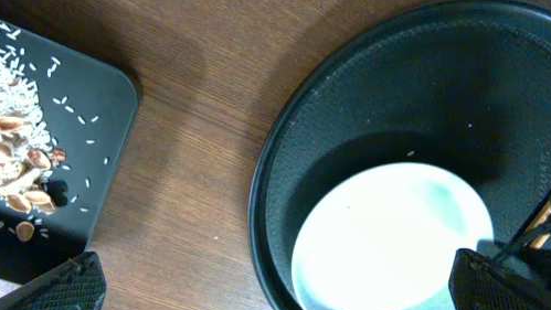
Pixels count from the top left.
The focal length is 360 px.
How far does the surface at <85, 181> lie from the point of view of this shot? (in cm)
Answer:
Estimated at 30 cm.
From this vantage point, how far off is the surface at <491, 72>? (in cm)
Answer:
Approximately 30 cm.
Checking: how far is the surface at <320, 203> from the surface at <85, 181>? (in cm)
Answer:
Around 20 cm.
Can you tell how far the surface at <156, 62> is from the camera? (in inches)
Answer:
The surface at <156, 62> sits about 11 in away.
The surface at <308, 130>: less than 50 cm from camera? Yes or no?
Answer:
yes
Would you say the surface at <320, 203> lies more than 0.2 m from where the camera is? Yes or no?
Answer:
yes
